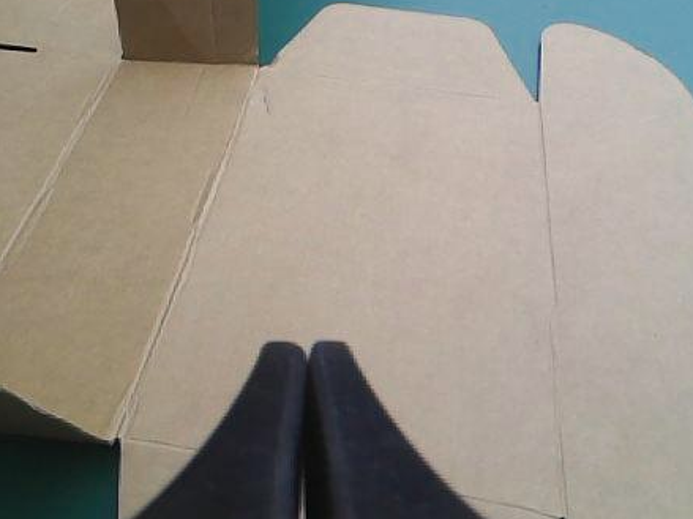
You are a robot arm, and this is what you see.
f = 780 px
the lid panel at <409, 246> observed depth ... 0.410 m
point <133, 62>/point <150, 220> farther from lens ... point <133, 62>
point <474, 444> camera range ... 0.340 m
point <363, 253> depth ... 0.406 m
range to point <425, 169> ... 0.449 m
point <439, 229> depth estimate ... 0.419 m
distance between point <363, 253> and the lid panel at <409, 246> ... 0.025 m
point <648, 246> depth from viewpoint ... 0.417 m
